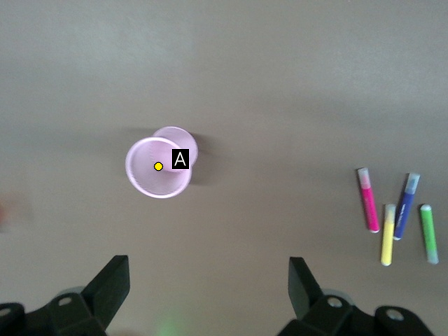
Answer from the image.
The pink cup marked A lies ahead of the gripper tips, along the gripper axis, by 0.312 m.
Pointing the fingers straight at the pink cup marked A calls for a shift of 0.108 m left and 0.042 m up.
